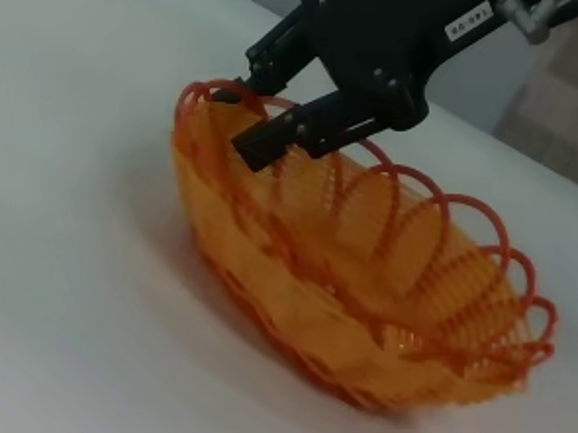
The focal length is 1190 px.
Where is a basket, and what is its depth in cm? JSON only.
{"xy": [345, 314], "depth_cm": 39.8}
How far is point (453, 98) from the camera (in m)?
0.847
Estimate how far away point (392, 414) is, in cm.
43.4
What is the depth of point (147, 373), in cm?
38.9
